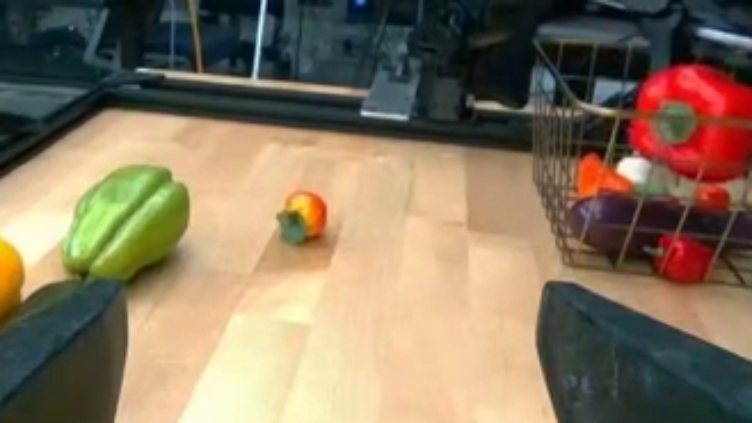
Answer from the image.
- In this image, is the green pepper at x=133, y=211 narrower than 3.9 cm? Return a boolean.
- False
